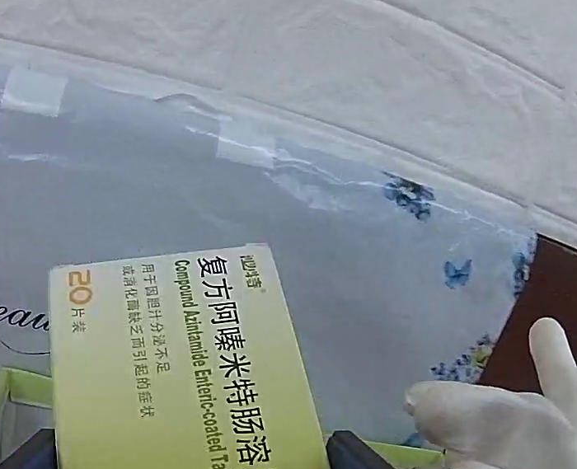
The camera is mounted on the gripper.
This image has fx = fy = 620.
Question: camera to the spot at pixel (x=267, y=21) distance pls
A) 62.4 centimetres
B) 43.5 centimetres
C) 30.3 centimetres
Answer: C) 30.3 centimetres

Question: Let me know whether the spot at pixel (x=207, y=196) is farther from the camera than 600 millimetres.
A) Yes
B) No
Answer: B) No

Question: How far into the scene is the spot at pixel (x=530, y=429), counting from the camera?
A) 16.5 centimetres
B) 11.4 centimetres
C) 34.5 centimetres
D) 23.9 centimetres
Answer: A) 16.5 centimetres

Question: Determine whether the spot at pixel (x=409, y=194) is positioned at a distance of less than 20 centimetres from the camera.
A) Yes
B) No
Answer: B) No

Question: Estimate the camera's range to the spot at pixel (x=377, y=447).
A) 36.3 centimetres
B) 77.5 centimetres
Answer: A) 36.3 centimetres

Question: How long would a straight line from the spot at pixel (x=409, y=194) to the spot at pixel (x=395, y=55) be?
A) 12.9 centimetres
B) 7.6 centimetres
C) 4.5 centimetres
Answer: B) 7.6 centimetres

